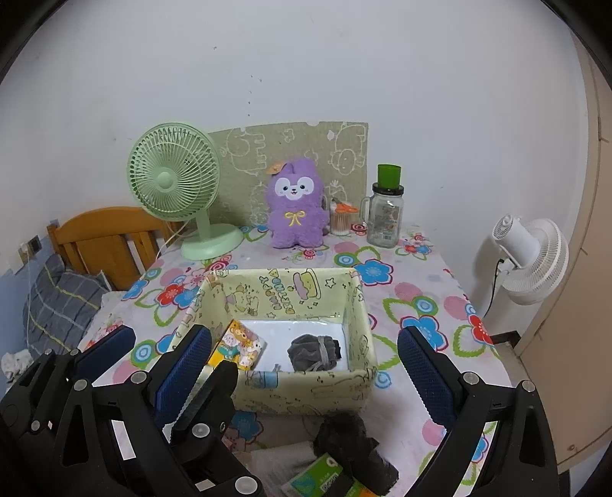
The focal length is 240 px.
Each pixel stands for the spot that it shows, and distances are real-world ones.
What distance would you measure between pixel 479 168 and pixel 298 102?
1.818 ft

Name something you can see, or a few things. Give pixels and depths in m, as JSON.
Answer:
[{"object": "grey pouch", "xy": [314, 352], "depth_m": 0.251}, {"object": "yellow box", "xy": [291, 390], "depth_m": 0.181}]

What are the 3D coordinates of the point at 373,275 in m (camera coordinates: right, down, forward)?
(0.133, 0.026, 0.436)

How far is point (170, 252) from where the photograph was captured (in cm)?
56.3

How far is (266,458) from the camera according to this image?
16.9 cm

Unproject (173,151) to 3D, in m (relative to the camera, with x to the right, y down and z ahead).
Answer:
(-0.243, -0.205, 0.354)

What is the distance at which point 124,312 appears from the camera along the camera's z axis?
1.200ft

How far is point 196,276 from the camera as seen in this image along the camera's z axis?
1.529ft

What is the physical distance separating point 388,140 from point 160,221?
70.2 centimetres

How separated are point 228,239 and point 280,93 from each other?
39.3 centimetres

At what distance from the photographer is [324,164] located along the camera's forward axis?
22.51 inches

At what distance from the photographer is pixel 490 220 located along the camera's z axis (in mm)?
601

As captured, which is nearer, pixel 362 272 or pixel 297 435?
pixel 297 435

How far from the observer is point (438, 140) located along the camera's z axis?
501 millimetres

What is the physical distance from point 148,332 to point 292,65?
65.9 centimetres

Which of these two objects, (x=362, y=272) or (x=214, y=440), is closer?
(x=214, y=440)

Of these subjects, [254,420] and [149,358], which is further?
[149,358]

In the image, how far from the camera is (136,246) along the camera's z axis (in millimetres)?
705
